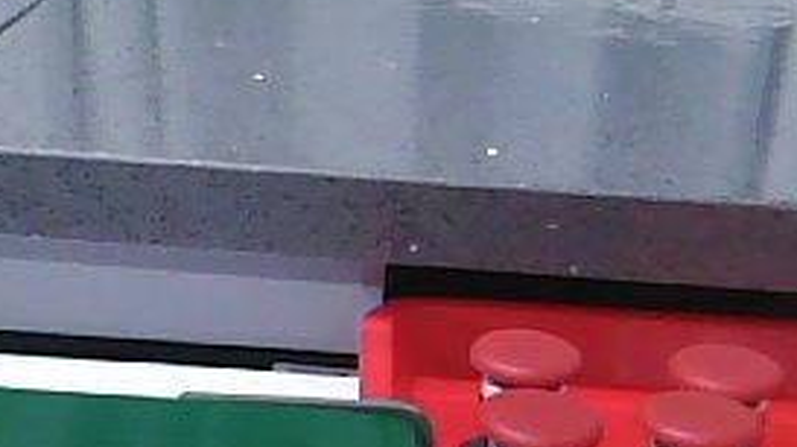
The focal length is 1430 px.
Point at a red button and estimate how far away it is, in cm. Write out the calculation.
Position in the image: (544, 428)
Endpoints: (483, 426), (599, 426)
Size in pixels = 599 - 483 = 116 px
Real size ≈ 3.5 cm
Depth = focal length · real size / size in pixels = 1430 · 3.5 / 116 = 43.1 cm
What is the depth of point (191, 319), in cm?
63.7
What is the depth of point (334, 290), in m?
0.630
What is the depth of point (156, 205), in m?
0.601
